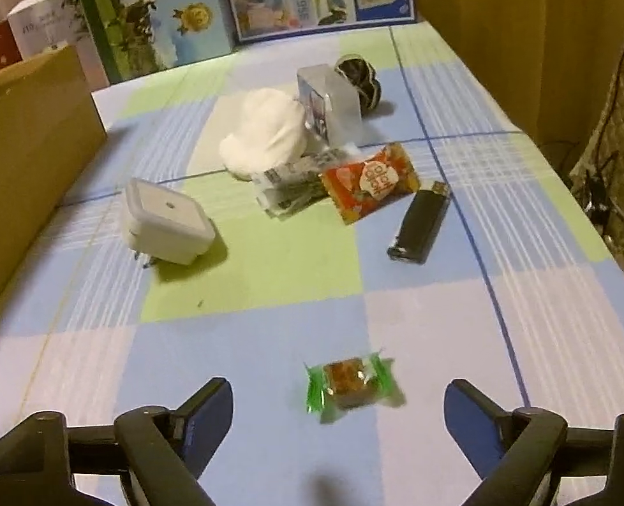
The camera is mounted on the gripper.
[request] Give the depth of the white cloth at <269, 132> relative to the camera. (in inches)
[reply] 15.4 inches
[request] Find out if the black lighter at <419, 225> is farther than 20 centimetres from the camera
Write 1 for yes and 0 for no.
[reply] 1
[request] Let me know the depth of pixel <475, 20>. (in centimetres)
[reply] 74.2 centimetres
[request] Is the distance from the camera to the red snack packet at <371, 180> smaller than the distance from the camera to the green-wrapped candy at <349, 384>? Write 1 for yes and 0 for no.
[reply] 0
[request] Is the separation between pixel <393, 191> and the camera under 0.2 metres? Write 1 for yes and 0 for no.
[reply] 0
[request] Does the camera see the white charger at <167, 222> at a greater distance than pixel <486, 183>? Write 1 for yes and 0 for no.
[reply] 0
